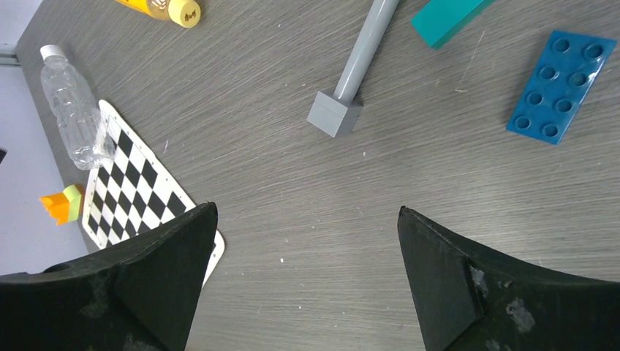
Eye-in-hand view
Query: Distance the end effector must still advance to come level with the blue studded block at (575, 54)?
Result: 9.3 cm
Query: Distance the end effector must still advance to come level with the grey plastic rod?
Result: 15.7 cm
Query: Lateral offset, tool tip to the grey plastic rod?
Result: 5.0 cm to the right
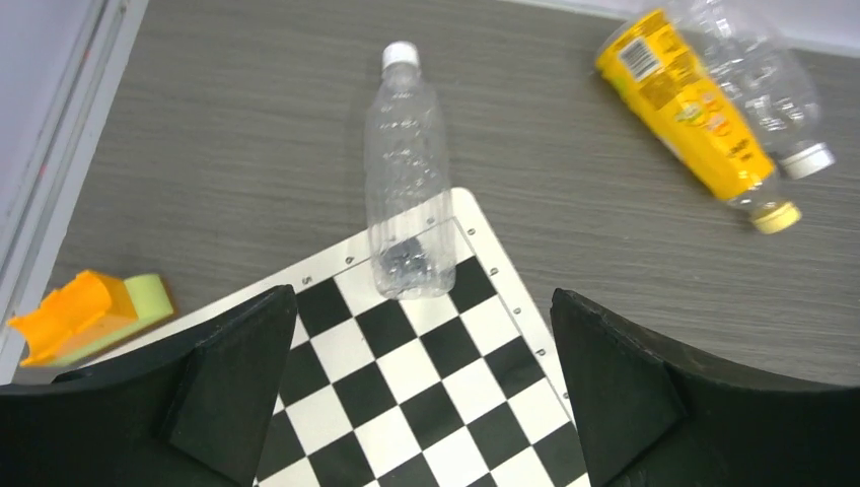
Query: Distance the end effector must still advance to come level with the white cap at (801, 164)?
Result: 21.7 cm
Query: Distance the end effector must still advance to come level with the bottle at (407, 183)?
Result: 16.2 cm
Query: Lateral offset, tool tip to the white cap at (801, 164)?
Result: 33.2 cm to the right
